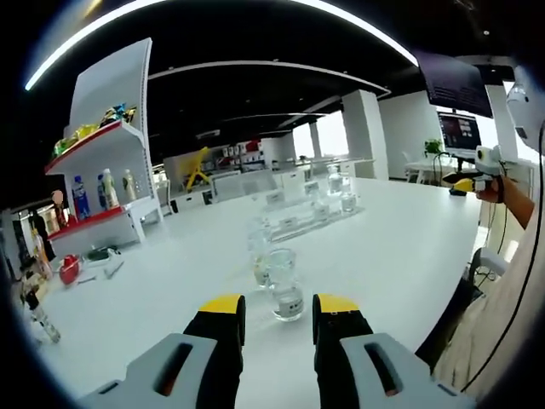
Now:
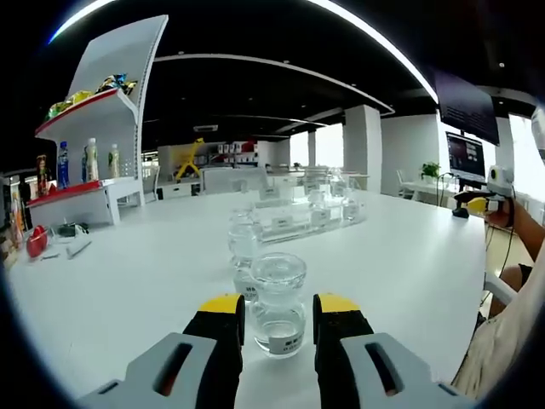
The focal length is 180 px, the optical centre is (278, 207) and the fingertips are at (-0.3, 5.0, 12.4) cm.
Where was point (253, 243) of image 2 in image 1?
[264, 244]
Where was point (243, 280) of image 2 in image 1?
[260, 271]
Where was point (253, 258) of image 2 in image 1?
[266, 254]
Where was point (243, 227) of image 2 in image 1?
[256, 233]
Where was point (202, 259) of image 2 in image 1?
[226, 261]
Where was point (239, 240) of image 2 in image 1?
[254, 243]
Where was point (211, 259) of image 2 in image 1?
[234, 260]
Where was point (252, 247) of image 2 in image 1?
[264, 247]
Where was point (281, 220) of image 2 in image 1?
[287, 220]
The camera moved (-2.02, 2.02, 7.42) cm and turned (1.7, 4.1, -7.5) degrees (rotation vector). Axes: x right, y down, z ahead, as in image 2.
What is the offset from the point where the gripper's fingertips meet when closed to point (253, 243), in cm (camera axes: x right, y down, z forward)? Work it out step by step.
In image 1: (264, 244)
Lens distortion: small
Without the rotation = (264, 244) rotated by (-1.7, -4.1, 7.5) degrees = (246, 247)
Shift in x = 246 − 253 = -7 px, too small to triangulate
Depth by eye ≈ 18.8 cm
Right of the camera = (x − centre x) × depth ÷ focal length = (253 − 278) × 18.8 ÷ 180 = -2.6 cm
Down from the camera = (y − centre y) × depth ÷ focal length = (243 − 207) × 18.8 ÷ 180 = 3.8 cm
From the fingertips = (right, down, depth) − fingertips = (-2.6, 3.8, 18.8) − (-0.3, 5.0, 12.4) = (-2.3, -1.2, 6.4) cm
Between the fingers? no
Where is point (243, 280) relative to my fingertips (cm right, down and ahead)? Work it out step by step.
In image 1: (260, 271)
Lens distortion: small
Without the rotation = (260, 271) rotated by (-1.7, -4.1, 7.5) degrees = (238, 274)
Shift in y = 274 − 280 = -6 px, too small to triangulate
Depth by eye ≈ 18.1 cm
Right of the camera ≈ -3.8 cm
Down from the camera ≈ 7.9 cm
From the fingertips = (right, down, depth) − fingertips = (-3.8, 7.9, 18.1) − (-0.3, 5.0, 12.4) = (-3.5, 2.9, 5.7) cm
Between the fingers? no
